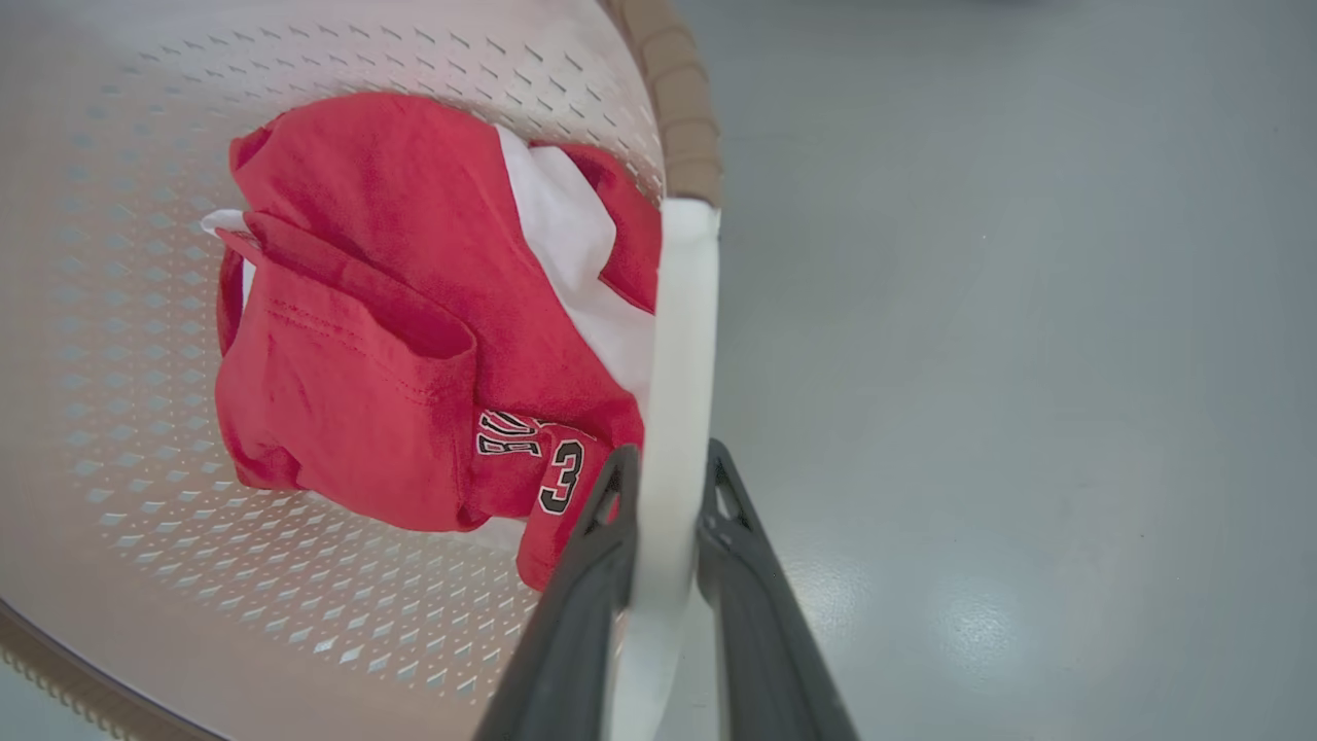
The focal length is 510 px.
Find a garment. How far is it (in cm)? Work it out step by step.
Location: (436, 341)
Endpoints: (370, 516), (486, 124)
Apparent size = sqrt((486 - 370)**2 + (516 - 124)**2) = 409 px
Actual size ~ 14.2 cm
Distance = focal length * actual size / apparent size = 510 * 14.2 / 409 = 17.7 cm
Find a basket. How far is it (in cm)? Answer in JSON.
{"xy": [230, 613], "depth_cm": 19.4}
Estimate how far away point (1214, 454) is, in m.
0.241
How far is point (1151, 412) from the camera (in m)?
0.247
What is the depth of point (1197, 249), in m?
0.239
